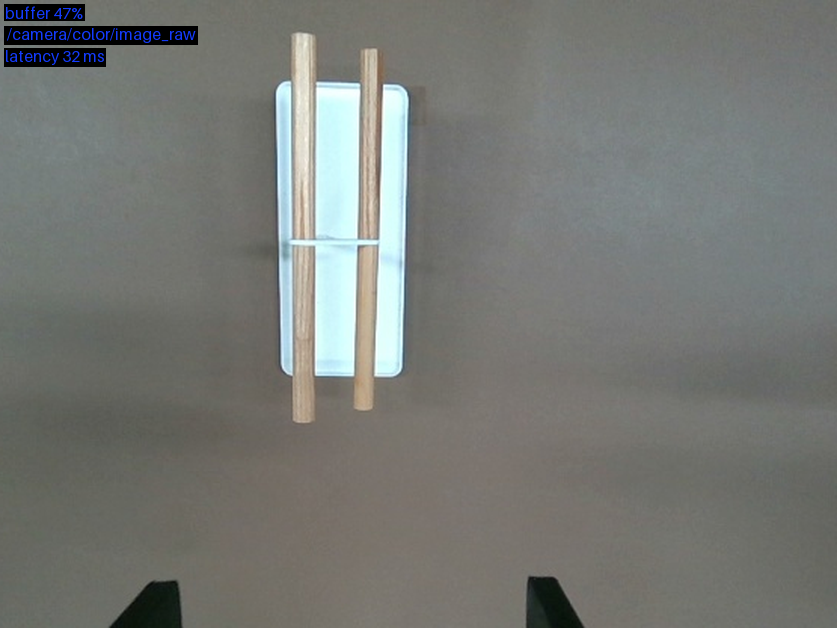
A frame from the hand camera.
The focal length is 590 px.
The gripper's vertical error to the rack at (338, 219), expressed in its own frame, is 16cm up.
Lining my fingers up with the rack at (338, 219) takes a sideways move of 4cm left.
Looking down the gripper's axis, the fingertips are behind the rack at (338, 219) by 33cm.
